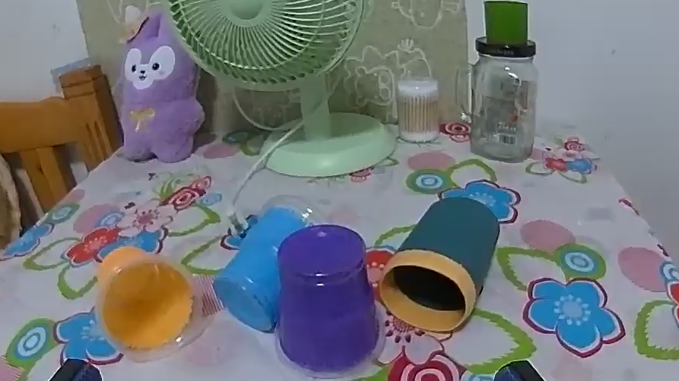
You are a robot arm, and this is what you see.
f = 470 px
How wide is the purple cup located at (328, 302) from the gripper's point of view, in centimeters? Leave out the unit.
5.9
Sanity check: how long is the purple cup located at (328, 302) really, in centimeters? Leave out the unit.
9.4
Between the blue cup located at (257, 268) and the cotton-swab jar, which is further from where the shot was taken?
cotton-swab jar
Need to know the nearer one: the orange cup located at (143, 304) or the green desk fan.
orange cup
